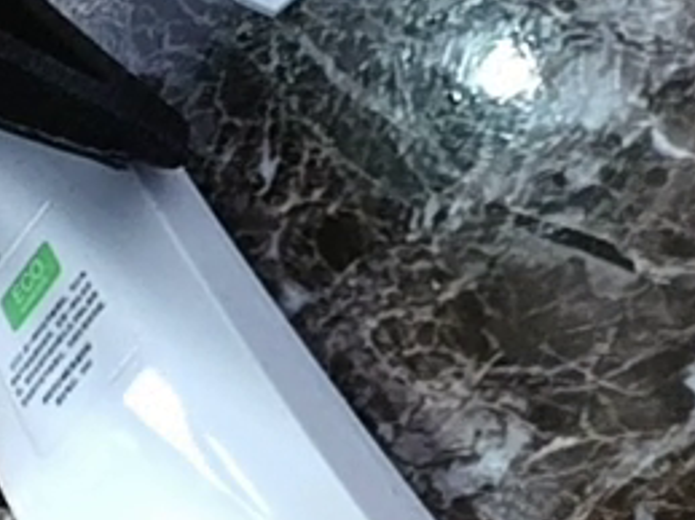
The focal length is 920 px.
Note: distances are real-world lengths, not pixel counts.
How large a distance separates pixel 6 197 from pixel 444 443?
0.08 meters

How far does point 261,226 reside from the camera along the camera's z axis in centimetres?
14.0

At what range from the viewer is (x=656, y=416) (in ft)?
0.34

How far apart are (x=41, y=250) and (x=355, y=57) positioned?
0.189 feet

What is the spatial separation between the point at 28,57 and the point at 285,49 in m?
0.04

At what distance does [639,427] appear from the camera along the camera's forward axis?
0.10 meters

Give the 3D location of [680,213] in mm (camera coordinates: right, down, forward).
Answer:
(40, -5, 106)

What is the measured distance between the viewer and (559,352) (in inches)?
4.42

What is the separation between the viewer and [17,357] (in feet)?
0.46

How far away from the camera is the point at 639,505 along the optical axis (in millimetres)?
104

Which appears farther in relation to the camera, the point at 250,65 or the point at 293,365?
the point at 250,65

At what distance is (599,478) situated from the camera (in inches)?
4.23

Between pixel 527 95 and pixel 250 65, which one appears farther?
pixel 250 65

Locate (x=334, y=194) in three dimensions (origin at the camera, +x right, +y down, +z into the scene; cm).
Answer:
(-0.2, -1.0, 13.3)

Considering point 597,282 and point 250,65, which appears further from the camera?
point 250,65

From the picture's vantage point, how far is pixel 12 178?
146 mm

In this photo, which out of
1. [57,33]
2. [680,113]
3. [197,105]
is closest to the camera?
[680,113]

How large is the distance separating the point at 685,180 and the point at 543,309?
0.02 metres

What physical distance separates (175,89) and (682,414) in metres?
0.10

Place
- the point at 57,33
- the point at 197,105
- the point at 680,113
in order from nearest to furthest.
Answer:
the point at 680,113, the point at 57,33, the point at 197,105

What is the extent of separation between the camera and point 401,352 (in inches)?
4.90

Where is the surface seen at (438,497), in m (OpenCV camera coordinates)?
(0.012, 0.031, 0.119)

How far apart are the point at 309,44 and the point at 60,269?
0.170 ft
